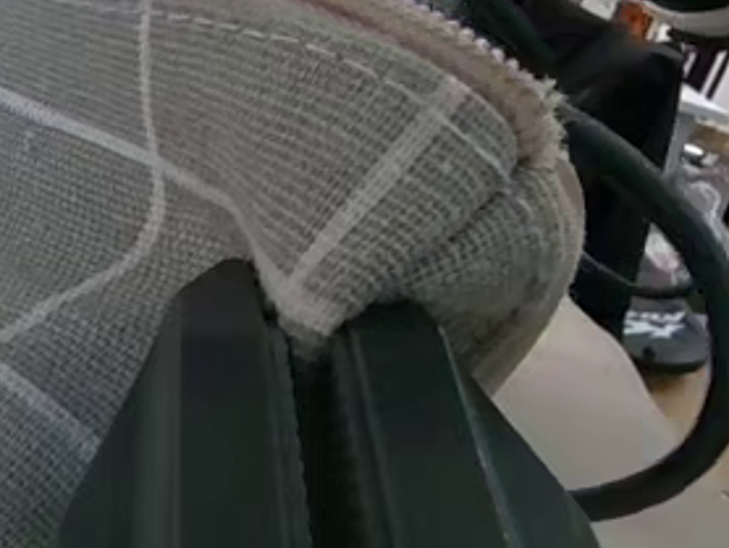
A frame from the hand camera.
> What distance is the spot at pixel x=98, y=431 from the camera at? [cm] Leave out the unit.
9.3
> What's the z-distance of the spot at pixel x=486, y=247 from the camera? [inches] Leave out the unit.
3.5
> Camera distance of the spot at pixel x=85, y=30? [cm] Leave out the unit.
11.2
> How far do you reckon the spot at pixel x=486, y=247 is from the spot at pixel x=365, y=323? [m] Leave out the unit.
0.013
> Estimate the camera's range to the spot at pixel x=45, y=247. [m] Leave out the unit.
0.105
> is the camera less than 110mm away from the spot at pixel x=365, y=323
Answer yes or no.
Yes
